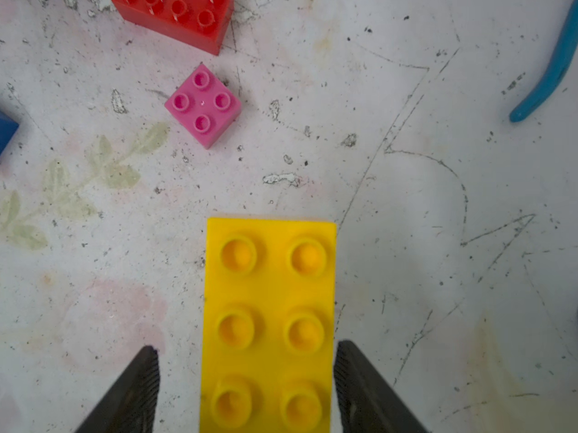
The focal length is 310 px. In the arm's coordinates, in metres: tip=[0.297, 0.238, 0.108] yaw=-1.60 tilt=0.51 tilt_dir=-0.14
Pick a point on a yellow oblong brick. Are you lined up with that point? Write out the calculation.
Yellow oblong brick: pixel (267, 336)
Going straight down, the gripper lands at: (245, 361)
Offset right in the picture: about 0.004 m
Offset up in the picture: about 0.016 m
Picture right, in the arm's axes = (cos(yaw), sin(yaw)) = (cos(-1.60), sin(-1.60)) = (-0.029, -1.000)
Picture up, in the arm's axes = (-sin(yaw), cos(yaw)) = (1.000, -0.029)
Move = offset right * picture right + offset up * picture up = 0.004 * (-0.029, -1.000) + 0.016 * (1.000, -0.029) = (0.016, -0.004) m
Goal = tip + move = (0.297, 0.238) + (0.016, -0.004) = (0.313, 0.234) m
Length of the move = sqrt(0.016^2 + (-0.004)^2) = 0.016 m
Lined up (within 0.02 m)? 0.016 < 0.02, so yes
